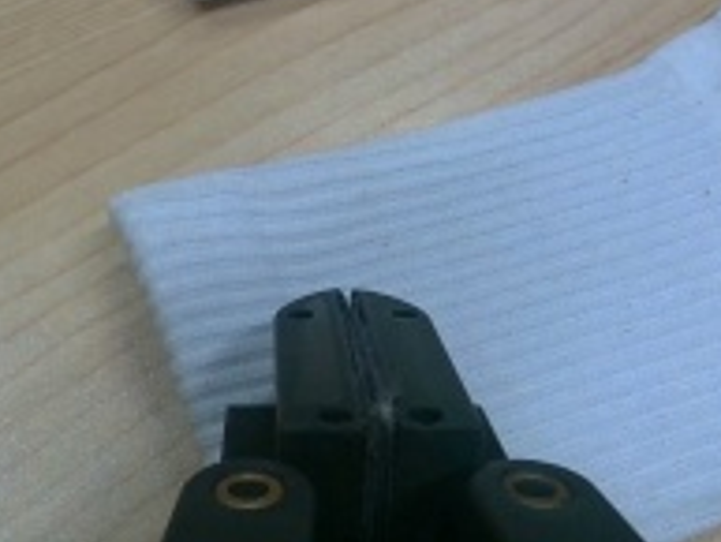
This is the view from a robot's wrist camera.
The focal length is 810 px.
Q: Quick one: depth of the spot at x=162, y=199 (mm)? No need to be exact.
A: Approx. 123 millimetres
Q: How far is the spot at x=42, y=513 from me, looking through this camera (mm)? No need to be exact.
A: Approx. 103 millimetres
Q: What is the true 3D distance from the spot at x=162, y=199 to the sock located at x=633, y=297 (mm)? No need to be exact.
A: Approx. 72 millimetres
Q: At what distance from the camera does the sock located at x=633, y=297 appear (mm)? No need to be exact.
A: Approx. 126 millimetres
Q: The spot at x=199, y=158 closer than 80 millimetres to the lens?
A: No
